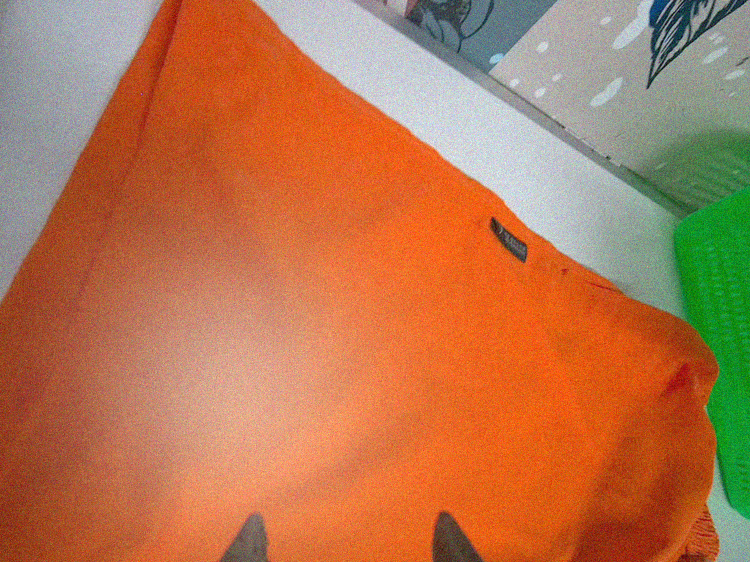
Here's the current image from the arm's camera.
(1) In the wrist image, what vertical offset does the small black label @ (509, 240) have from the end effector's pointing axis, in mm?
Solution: 13 mm up
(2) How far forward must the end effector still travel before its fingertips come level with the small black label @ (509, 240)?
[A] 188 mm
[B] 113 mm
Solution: A
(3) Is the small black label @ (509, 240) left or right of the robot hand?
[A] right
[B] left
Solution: A
